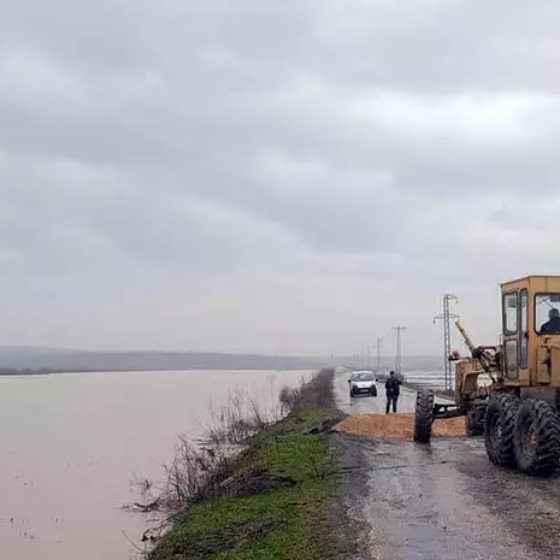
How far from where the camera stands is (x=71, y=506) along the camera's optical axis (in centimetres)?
1818

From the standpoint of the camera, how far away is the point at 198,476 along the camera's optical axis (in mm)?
19089

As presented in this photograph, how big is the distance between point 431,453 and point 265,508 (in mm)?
6644

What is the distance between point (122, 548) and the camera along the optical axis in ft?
47.3

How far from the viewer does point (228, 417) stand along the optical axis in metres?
36.0

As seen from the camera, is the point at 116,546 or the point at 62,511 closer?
the point at 116,546

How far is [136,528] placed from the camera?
1609cm

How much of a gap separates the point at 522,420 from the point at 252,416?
24086 mm

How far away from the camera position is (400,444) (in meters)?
20.4

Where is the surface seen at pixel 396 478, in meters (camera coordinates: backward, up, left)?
(-14.93, -3.42, -2.01)

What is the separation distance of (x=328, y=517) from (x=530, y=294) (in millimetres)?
6338

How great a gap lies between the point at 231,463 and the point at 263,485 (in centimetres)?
568

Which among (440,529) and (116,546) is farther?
(116,546)

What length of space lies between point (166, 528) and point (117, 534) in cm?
97

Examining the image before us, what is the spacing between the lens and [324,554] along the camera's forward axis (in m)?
9.31

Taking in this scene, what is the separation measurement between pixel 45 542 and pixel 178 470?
6128 mm

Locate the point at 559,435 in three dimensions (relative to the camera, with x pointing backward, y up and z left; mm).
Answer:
(-13712, -2436, -4365)

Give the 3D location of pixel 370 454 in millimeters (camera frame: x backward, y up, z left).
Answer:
(-18444, -3717, -1920)

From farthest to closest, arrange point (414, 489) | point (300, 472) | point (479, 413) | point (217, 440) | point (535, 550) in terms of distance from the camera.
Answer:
point (217, 440)
point (479, 413)
point (300, 472)
point (414, 489)
point (535, 550)

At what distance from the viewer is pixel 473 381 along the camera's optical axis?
1970 cm

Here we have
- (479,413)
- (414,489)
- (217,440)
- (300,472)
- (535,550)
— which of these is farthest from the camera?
(217,440)

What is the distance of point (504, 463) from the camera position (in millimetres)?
15530

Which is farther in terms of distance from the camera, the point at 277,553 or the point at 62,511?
the point at 62,511
